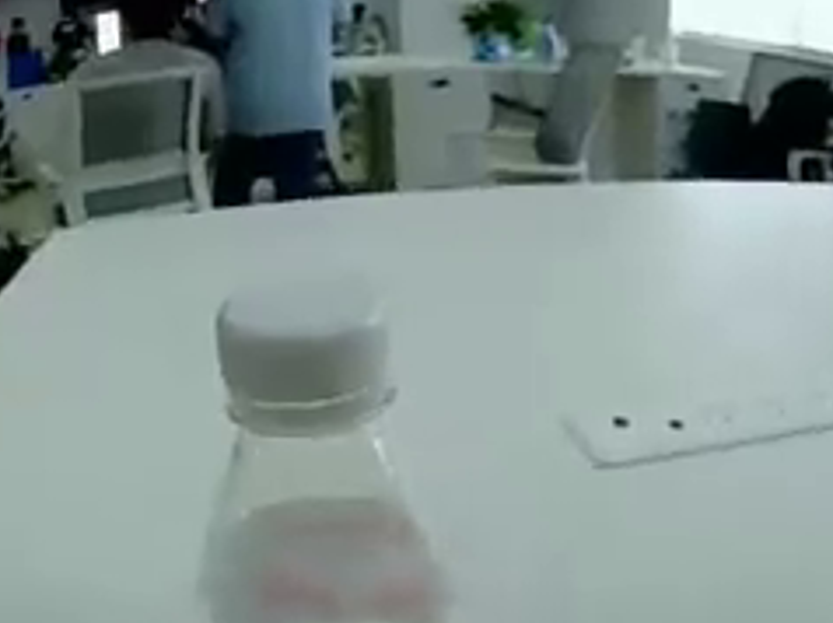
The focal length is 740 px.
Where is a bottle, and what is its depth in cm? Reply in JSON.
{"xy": [323, 582], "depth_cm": 14.2}
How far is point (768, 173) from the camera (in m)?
2.289
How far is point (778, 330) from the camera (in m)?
0.529
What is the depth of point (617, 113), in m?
2.955
